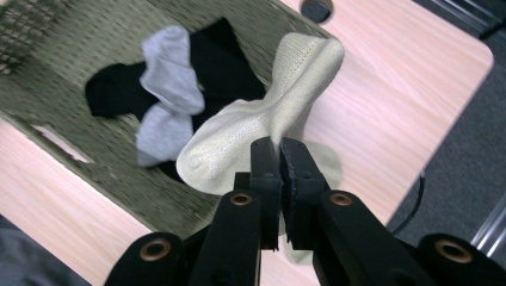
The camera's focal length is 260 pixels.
Question: need width of the light grey sock at [170, 76]
A) 74 mm
B) 124 mm
Answer: A)

Question: Distance, the pale yellow-green cotton sock at [213, 157] to the light grey sock at [170, 76]?
A) 399 mm
B) 243 mm
Answer: B)

Question: closest to cam between the light grey sock at [170, 76] and the pale yellow-green cotton sock at [213, 157]?
A) the pale yellow-green cotton sock
B) the light grey sock
Answer: A)

